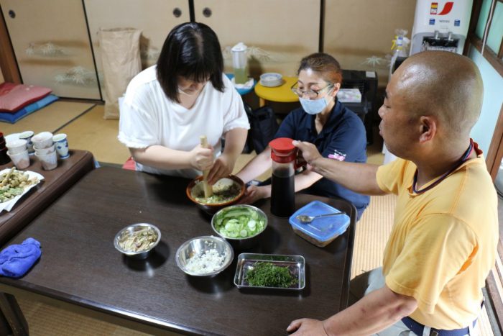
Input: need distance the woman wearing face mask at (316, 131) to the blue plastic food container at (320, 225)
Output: 2.0 ft
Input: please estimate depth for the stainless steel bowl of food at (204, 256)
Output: 6.1 ft
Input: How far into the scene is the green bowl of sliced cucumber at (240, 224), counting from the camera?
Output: 6.4 ft
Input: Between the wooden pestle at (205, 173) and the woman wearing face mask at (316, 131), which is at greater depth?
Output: the woman wearing face mask
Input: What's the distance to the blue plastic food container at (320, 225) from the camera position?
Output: 6.3 ft
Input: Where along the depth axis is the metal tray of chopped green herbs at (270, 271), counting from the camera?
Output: 5.8 ft
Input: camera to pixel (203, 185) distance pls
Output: 7.0 ft
